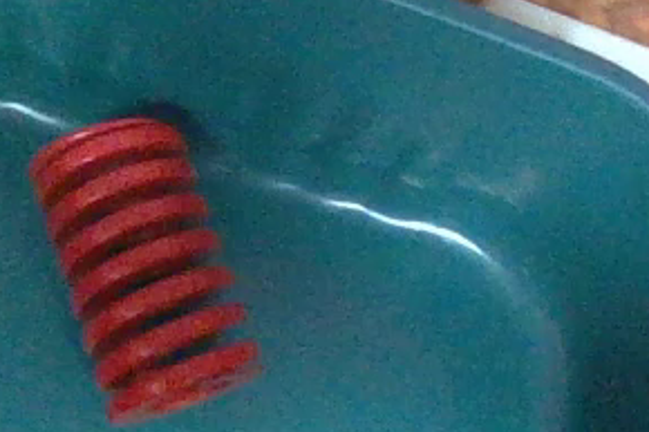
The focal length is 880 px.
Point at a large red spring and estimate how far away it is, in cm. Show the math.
Pixel: (124, 204)
Edges: (97, 126), (189, 404)
Apparent size = sqrt((189 - 97)**2 + (404 - 126)**2) = 293 px
True size ~ 5.3 cm
Depth = focal length * true size / apparent size = 880 * 5.3 / 293 = 15.9 cm
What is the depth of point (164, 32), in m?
0.161
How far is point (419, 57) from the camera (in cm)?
15.9
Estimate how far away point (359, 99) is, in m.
0.171
